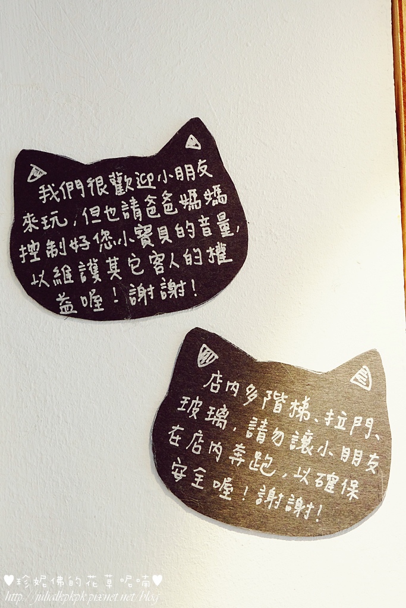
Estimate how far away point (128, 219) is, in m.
0.768
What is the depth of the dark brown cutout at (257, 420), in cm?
75.1
